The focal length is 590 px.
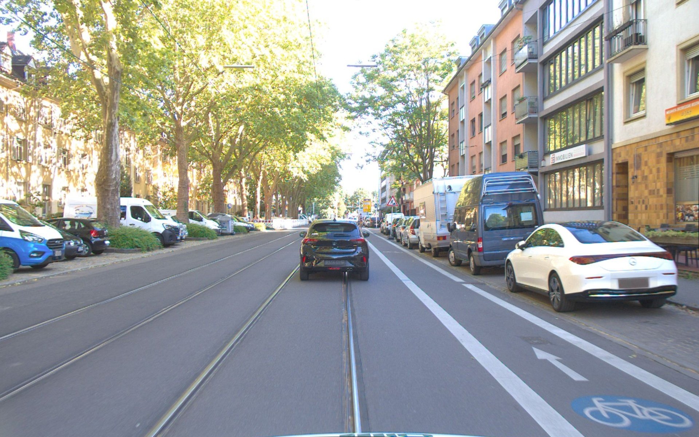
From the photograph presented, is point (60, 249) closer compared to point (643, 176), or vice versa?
point (60, 249)

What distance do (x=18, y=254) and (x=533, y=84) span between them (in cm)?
2780

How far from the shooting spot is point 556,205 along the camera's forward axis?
30.0 m

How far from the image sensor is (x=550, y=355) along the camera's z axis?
22.0 feet

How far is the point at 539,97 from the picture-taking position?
31.7m

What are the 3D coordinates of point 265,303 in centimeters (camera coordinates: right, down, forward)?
(-160, 150, 1048)

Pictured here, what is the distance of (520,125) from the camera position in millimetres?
35342

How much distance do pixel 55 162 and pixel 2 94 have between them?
25.9 ft

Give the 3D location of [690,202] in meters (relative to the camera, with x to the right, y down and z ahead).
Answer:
(10.81, -0.39, 18.99)

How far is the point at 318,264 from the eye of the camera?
13443mm

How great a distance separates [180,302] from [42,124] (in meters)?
39.5

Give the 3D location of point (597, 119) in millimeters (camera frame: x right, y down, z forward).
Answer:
(10627, -3969, 25728)

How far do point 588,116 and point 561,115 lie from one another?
2.61 meters

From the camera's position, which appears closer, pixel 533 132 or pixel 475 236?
pixel 475 236

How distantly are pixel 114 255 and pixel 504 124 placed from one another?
1011 inches

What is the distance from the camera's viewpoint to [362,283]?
44.3 ft

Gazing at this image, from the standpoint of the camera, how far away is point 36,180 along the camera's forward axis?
4318cm

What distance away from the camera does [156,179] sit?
70717mm

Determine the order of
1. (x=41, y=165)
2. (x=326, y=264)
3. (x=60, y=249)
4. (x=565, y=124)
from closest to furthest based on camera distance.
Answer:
(x=326, y=264) → (x=60, y=249) → (x=565, y=124) → (x=41, y=165)

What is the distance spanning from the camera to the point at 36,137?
1703 inches

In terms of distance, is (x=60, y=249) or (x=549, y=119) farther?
(x=549, y=119)

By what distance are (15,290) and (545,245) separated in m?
11.7

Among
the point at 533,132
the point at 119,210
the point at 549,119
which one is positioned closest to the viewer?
the point at 119,210
